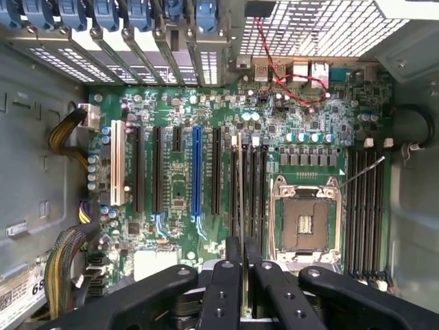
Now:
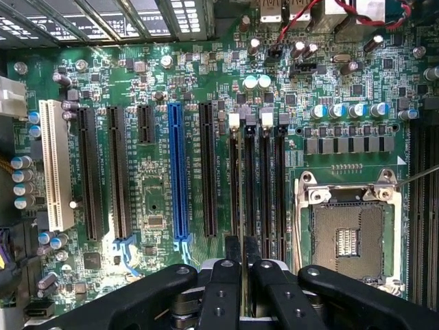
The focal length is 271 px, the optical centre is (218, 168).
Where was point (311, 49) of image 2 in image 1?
[286, 99]
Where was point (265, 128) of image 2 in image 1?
[254, 146]
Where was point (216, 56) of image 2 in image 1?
[225, 98]
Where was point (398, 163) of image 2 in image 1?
[340, 173]
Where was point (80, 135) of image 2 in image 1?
[135, 143]
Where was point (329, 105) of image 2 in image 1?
[296, 133]
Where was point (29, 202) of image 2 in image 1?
[95, 186]
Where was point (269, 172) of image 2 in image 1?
[255, 175]
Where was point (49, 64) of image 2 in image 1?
[116, 96]
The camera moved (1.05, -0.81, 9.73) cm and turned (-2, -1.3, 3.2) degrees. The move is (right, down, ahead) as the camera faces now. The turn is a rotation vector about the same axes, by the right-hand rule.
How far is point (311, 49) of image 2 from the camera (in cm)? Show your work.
Same point in image 1: (286, 99)
Lens distortion: small
With the camera's turn undone = (286, 99) rotated by (2, 1.3, -3.2) degrees = (289, 84)
Parallax in y = 84 - 49 = 35 px
Pixels from centre = 84 - 168 = -84 px
Depth = (focal length * move down - pixels from centre * move ahead) / parallax = (271 * (-0.81) - (-84) * 9.73) / 35 = (-219.51 - (-817.32)) / 35 = 597.81 / 35 = 17.1 cm
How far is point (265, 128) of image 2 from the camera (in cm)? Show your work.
Same point in image 1: (254, 146)
Lens distortion: small
With the camera's turn undone = (254, 146) rotated by (2, 1.3, -3.2) degrees = (259, 134)
Parallax in x = 259 - 265 = -6 px, too small to triangulate
Depth by eye ≈ 17.0 cm
